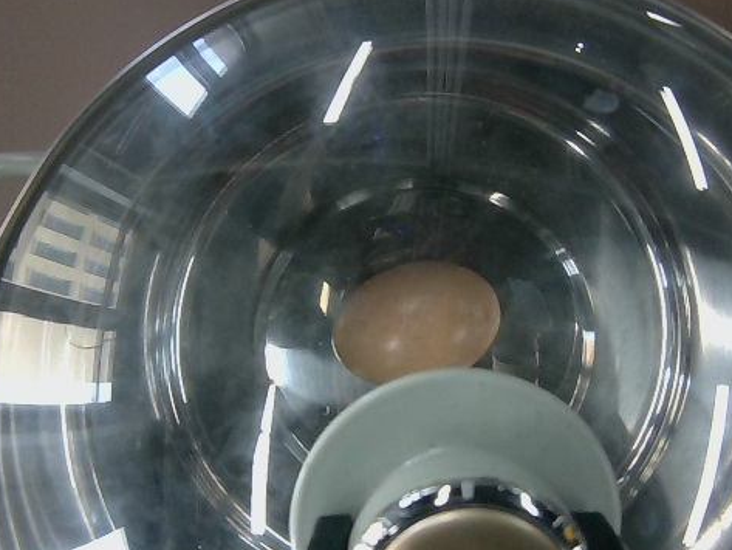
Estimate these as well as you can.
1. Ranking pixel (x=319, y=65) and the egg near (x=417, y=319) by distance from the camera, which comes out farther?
The egg near (x=417, y=319).
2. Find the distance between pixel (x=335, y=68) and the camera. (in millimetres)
Approximately 196 mm.
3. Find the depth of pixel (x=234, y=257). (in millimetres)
Approximately 248 mm.
